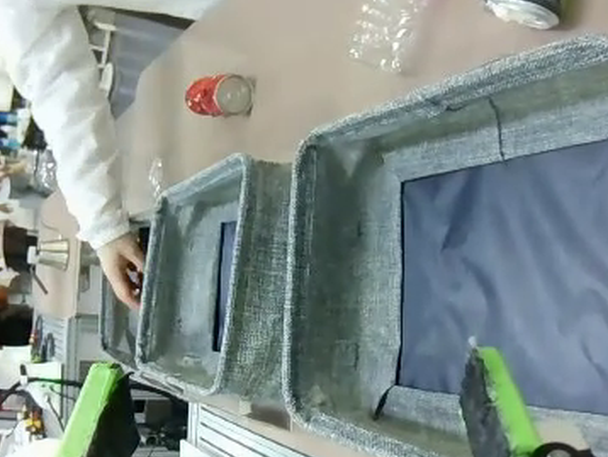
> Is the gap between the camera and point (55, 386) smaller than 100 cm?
No
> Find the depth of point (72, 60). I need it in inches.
Around 34 in
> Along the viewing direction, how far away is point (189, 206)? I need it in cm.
Around 77 cm
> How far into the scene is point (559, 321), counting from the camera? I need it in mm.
Around 351 mm
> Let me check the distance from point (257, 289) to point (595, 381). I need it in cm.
Around 29 cm
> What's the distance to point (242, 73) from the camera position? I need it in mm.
Around 789 mm
